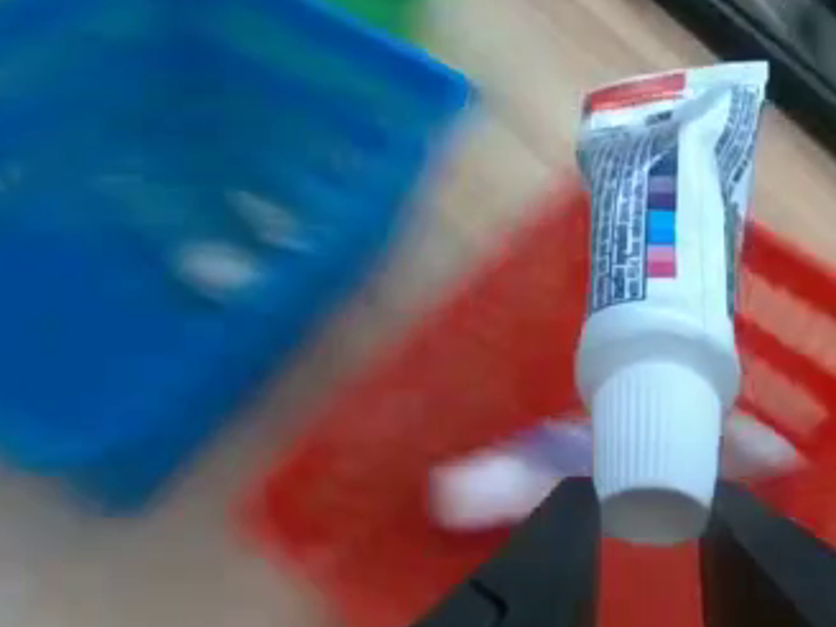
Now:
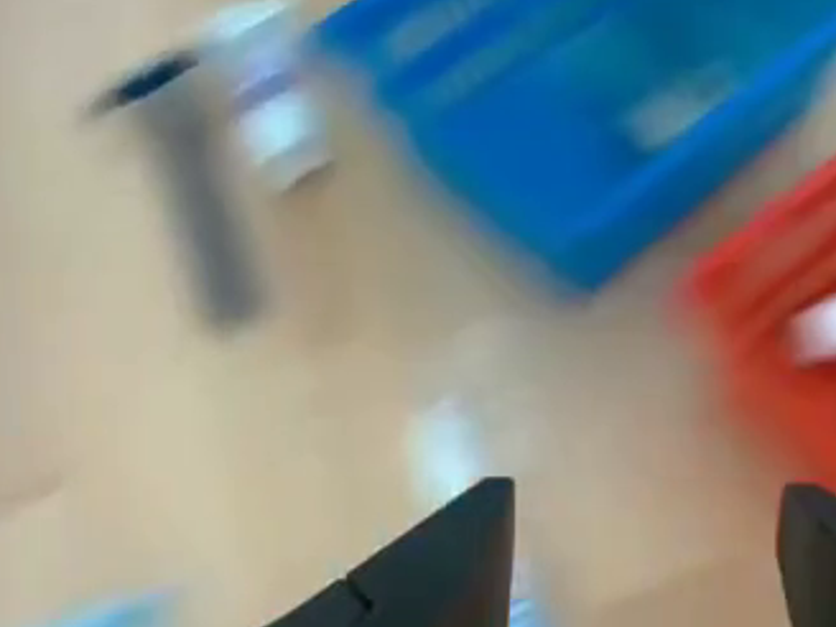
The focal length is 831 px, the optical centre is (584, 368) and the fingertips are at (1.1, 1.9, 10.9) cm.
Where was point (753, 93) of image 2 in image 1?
[319, 248]
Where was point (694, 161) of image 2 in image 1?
[252, 328]
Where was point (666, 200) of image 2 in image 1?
[222, 376]
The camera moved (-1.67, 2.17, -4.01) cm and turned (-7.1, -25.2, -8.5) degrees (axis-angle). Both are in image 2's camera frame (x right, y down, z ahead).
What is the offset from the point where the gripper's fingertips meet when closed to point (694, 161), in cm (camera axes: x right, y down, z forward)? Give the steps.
In image 1: (252, 328)
Lens distortion: small
Corrected for the turn = (252, 328) rotated by (7.1, 25.2, 8.5) degrees = (647, 209)
Disparity in y = 209 - 161 = 48 px
Pixels from centre = 209 - 368 = -159 px
Depth = (focal length * move down - pixels from centre * move ahead) / disparity = (831 * 2.17 - (-159) * (-4.01)) / 48 = (1803.27 - 637.59) / 48 = 1165.68 / 48 = 24.3 cm
Right of the camera = (x - centre x) * depth / focal length = (694 - 584) * 24.3 / 831 = 3.2 cm
Down from the camera = (y - centre y) * depth / focal length = (161 - 368) * 24.3 / 831 = -6.1 cm
Offset = (right, down, depth) - fingertips = (3.2, -6.1, 24.3) - (1.1, 1.9, 10.9) = (2.1, -8.0, 13.4) cm
Between the fingers? no
